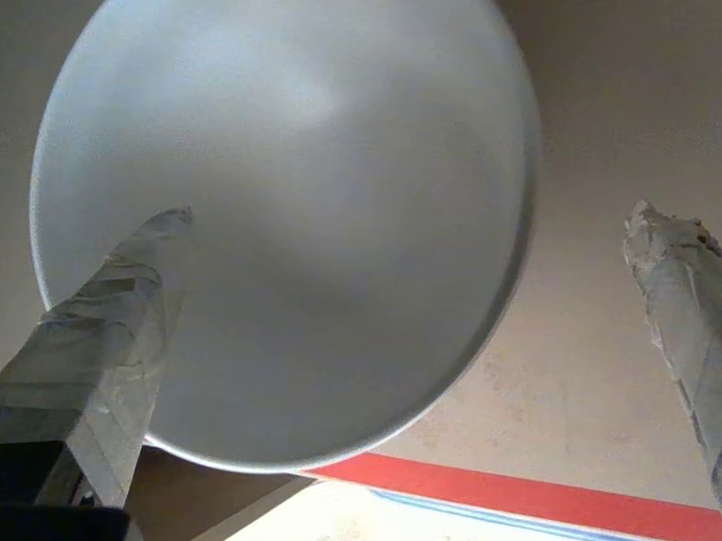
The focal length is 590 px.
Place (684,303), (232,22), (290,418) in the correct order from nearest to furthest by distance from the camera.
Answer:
(684,303), (290,418), (232,22)

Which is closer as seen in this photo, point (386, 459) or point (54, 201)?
point (54, 201)

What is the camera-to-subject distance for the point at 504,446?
15.9cm

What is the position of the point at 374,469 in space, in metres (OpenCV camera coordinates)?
(0.004, 0.057, 0.170)

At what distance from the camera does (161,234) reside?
113mm

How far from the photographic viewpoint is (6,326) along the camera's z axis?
223mm

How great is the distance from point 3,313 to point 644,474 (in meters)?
0.22

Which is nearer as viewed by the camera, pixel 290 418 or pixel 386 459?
pixel 290 418

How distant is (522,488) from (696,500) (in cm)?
4.1

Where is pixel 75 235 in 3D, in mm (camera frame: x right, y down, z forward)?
(-68, -8, 142)

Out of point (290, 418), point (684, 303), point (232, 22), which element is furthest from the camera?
point (232, 22)

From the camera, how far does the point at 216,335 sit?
0.15m

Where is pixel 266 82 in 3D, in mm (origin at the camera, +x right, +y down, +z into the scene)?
(-26, -51, 158)

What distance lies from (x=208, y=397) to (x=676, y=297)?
95 millimetres

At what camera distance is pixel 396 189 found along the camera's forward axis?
0.15 metres

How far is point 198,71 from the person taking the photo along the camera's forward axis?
0.15 m

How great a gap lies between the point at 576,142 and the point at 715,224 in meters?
0.04

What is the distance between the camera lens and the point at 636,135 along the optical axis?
156mm

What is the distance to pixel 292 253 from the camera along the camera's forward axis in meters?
0.16

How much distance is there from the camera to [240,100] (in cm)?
16.0

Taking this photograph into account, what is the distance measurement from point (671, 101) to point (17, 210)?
22.5 centimetres

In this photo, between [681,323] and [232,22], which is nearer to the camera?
[681,323]
